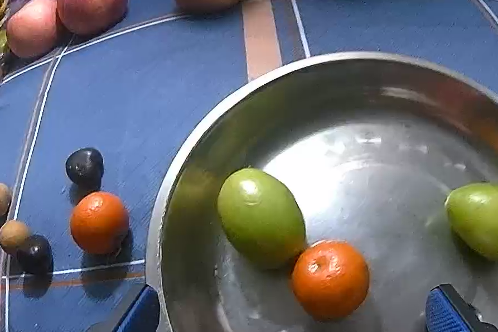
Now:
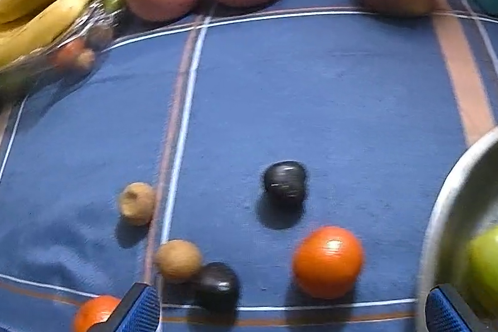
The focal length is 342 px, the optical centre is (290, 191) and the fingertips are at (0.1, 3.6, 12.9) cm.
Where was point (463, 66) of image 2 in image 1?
[264, 39]
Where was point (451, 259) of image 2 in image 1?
[207, 211]
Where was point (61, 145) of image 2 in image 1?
out of view
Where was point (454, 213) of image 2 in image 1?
[203, 167]
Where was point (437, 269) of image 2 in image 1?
[171, 218]
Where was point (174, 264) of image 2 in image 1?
[5, 237]
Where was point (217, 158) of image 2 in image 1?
[50, 158]
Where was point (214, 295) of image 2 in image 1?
[28, 258]
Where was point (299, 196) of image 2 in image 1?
[90, 174]
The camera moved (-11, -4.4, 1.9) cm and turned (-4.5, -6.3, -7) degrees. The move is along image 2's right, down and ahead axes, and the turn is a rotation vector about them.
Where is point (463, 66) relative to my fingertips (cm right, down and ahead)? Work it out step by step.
Match in image 1: (264, 39)
Lens distortion: too large to triangulate
Depth ≈ 22.5 cm
Right of the camera ≈ 13.3 cm
Down from the camera ≈ -9.6 cm
Offset = (right, down, depth) - fingertips = (13.3, -9.6, 22.5) - (0.1, 3.6, 12.9) = (13.2, -13.2, 9.6) cm
Between the fingers? no
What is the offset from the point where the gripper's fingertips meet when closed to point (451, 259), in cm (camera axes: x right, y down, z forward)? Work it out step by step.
Match in image 1: (207, 211)
Lens distortion: too large to triangulate
Depth ≈ 16.4 cm
Right of the camera ≈ 8.5 cm
Down from the camera ≈ 3.5 cm
Offset = (right, down, depth) - fingertips = (8.5, 3.5, 16.4) - (0.1, 3.6, 12.9) = (8.4, -0.1, 3.5) cm
Between the fingers? no
